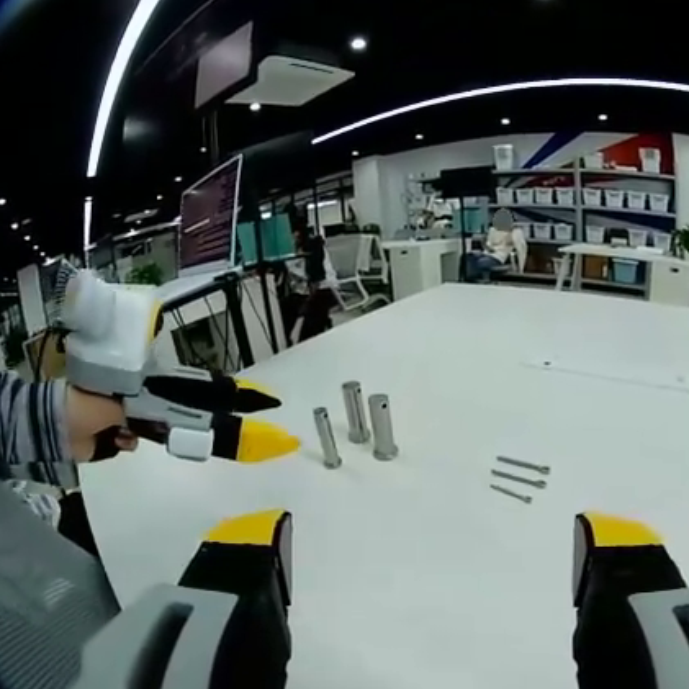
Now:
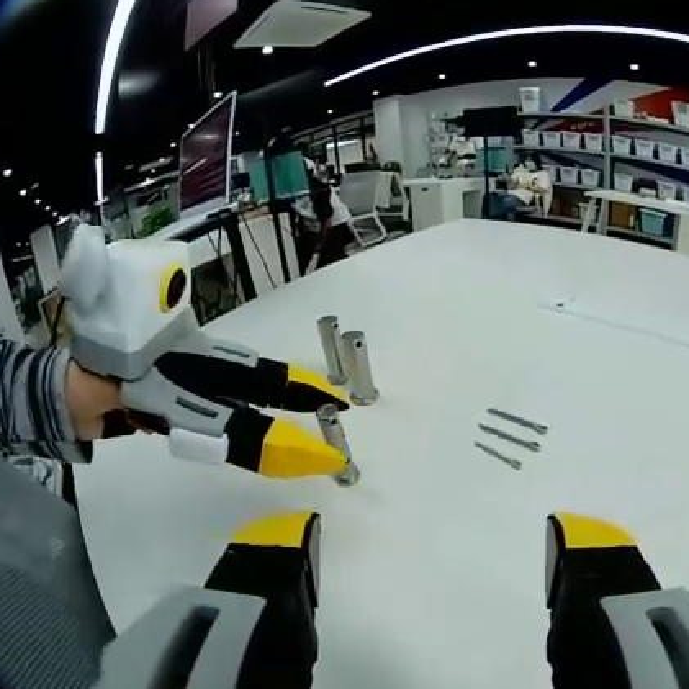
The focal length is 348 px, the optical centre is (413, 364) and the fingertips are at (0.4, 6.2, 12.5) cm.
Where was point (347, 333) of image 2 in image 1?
[372, 396]
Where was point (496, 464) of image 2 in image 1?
[509, 502]
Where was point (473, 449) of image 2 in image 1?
[488, 490]
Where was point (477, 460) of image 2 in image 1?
[490, 500]
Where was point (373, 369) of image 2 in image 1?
[393, 428]
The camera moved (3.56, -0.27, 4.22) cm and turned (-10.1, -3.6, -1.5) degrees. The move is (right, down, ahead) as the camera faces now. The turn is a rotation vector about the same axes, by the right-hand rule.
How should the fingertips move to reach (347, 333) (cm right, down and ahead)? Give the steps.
Same point in image 1: (372, 396)
Lens distortion: small
Corrected for the turn = (372, 396) rotated by (10.1, 3.6, 1.5) degrees = (394, 334)
Shift in x = 394 − 347 = 47 px
Pixels from centre = 394 − 413 = -19 px
Depth = (focal length × move right − pixels from centre × move ahead) ÷ shift = (348 × 3.56 − (-19) × 4.22) ÷ 47 = (1238.88 − (-80.18)) ÷ 47 = 1319.06 ÷ 47 = 28.1 cm
Right of the camera = (x − centre x) × depth ÷ focal length = (347 − 413) × 28.1 ÷ 348 = -5.3 cm
Down from the camera = (y − centre y) × depth ÷ focal length = (333 − 364) × 28.1 ÷ 348 = -2.5 cm
Offset = (right, down, depth) − fingertips = (-5.3, -2.5, 28.1) − (0.4, 6.2, 12.5) = (-5.7, -8.7, 15.6) cm
Between the fingers? no
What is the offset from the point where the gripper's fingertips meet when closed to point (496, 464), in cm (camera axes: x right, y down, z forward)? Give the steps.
Same point in image 1: (509, 502)
Lens distortion: too large to triangulate
Depth by eye ≈ 23.4 cm
Right of the camera ≈ 5.9 cm
Down from the camera ≈ 7.1 cm
Offset = (right, down, depth) − fingertips = (5.9, 7.1, 23.4) − (0.4, 6.2, 12.5) = (5.5, 0.9, 10.9) cm
Between the fingers? no
